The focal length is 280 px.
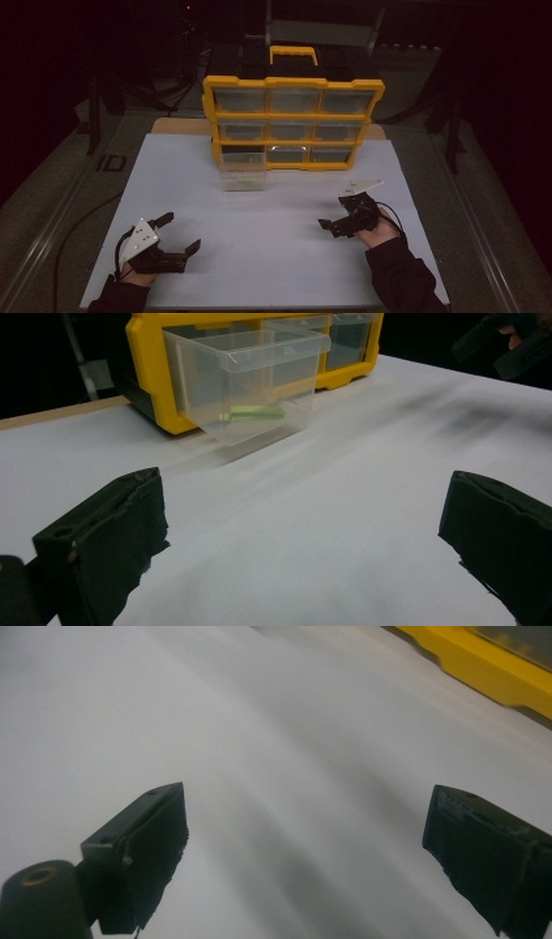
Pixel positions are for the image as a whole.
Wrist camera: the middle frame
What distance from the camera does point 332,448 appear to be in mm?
298

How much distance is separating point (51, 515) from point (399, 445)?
0.321 meters

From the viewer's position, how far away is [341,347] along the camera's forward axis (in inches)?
17.32

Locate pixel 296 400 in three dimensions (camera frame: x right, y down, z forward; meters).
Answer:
(0.020, -0.070, 0.286)

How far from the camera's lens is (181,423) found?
0.293 metres

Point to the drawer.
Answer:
(251,377)

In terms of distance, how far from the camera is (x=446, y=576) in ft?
0.566

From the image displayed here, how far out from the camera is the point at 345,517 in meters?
0.213

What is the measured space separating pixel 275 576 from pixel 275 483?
0.092m

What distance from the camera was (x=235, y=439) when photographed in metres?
0.251

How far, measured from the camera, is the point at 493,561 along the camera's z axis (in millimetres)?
72

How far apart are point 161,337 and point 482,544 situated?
267mm

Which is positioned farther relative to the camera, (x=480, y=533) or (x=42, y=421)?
(x=42, y=421)

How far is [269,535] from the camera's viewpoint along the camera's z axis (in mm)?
197

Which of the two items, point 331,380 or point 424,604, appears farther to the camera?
point 331,380

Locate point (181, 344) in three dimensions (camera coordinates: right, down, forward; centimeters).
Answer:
(-7.8, -10.4, 23.4)

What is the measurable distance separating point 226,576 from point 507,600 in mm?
136

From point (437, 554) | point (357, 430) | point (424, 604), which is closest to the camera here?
point (424, 604)
